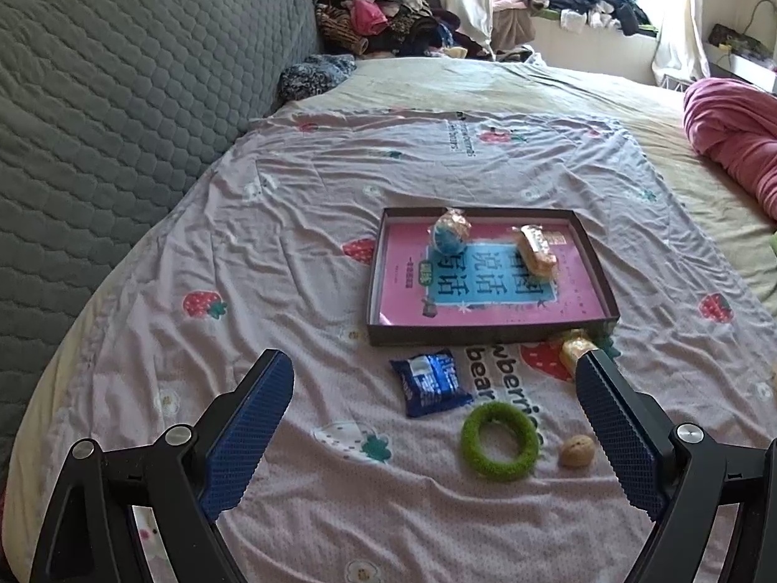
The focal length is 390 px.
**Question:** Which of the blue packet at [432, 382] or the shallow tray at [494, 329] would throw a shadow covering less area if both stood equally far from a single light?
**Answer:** The blue packet.

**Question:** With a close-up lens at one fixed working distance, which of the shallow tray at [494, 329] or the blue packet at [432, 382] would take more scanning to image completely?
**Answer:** The shallow tray.

